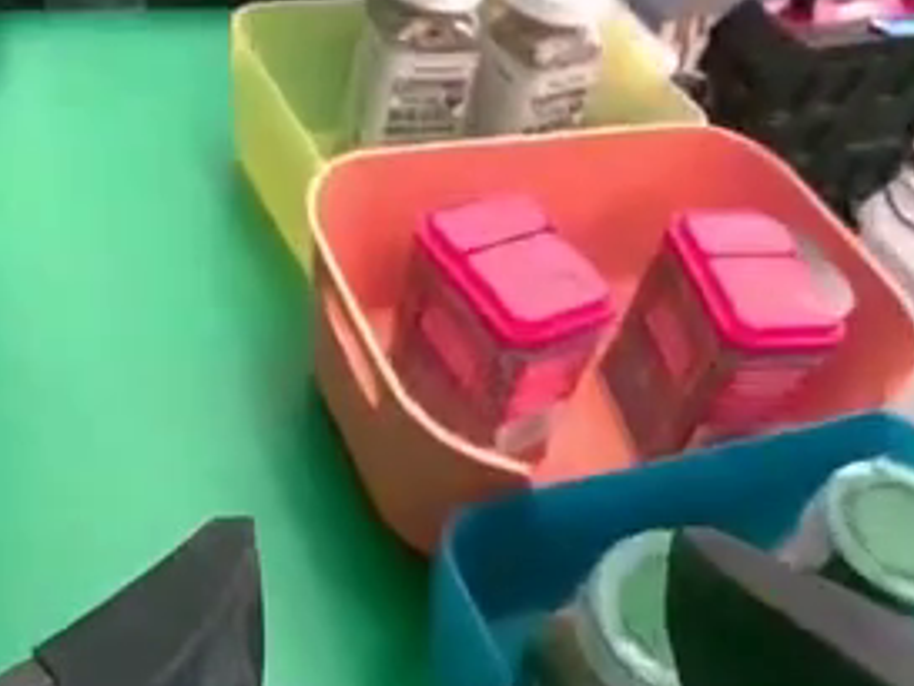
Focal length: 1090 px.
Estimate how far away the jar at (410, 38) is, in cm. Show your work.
Real span ≈ 4.9 cm
Edge pixels: (363, 31), (475, 49)
Apparent span = √((475 − 363)² + (49 − 31)²) = 113 px
Distance from the camera = focal length × real span ÷ apparent span = 1090 × 4.9 ÷ 113 = 47.3 cm
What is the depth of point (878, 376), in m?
0.385
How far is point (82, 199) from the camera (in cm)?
47.4
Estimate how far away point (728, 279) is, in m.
0.374
